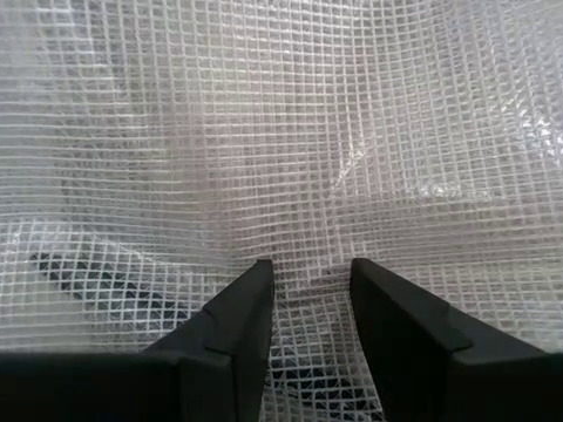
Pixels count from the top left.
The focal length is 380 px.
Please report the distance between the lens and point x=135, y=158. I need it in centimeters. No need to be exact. roughly 11 cm
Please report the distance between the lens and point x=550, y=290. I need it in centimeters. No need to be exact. roughly 11 cm
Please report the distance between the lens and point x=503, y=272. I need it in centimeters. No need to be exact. roughly 11 cm
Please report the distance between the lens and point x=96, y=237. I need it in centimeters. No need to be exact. roughly 11 cm
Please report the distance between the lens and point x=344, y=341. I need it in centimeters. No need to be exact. roughly 10 cm
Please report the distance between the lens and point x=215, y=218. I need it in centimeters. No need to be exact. roughly 11 cm
